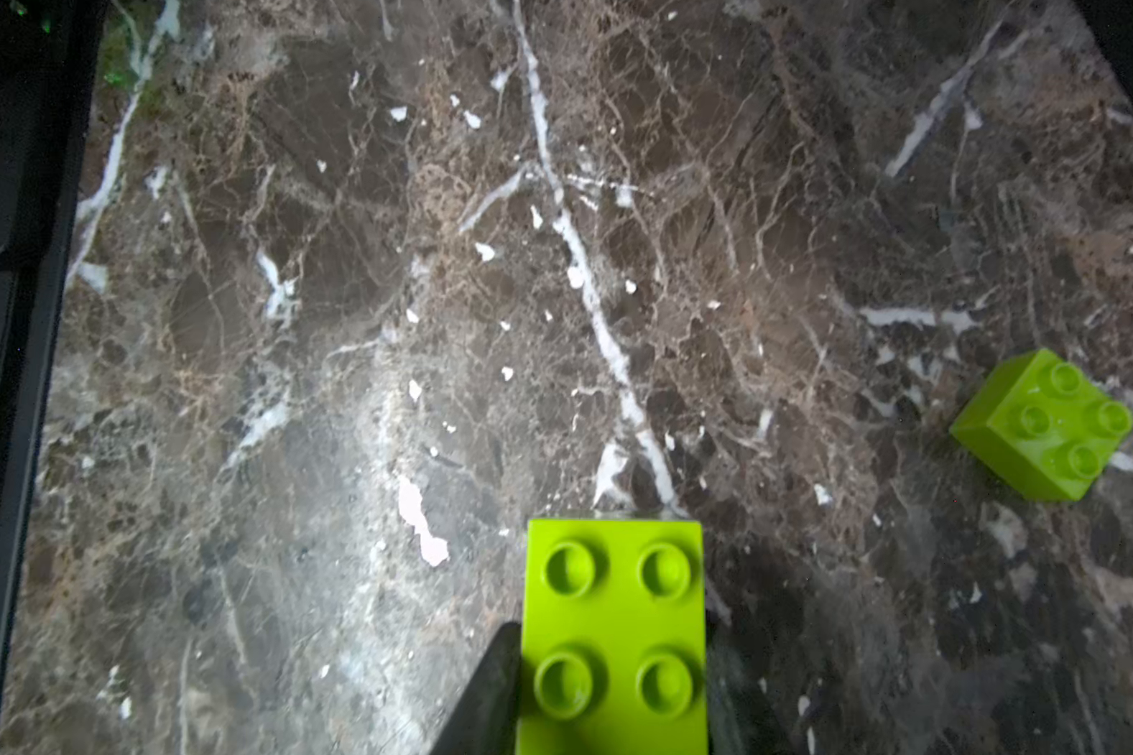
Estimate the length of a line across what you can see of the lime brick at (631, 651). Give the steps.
True span ≈ 3.0 cm
Edge pixels: (521, 651), (705, 651)
Apparent span = 705 − 521 = 184 px
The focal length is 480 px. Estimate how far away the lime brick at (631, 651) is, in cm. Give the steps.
Depth = focal length × true span / apparent span = 480 × 3.0 / 184 = 7.8 cm
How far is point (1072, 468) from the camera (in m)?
0.139
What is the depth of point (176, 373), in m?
0.177
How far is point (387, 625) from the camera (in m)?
0.157
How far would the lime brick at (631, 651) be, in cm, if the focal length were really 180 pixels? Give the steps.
Depth = focal length × true span / apparent span = 180 × 3.0 / 184 = 2.9 cm
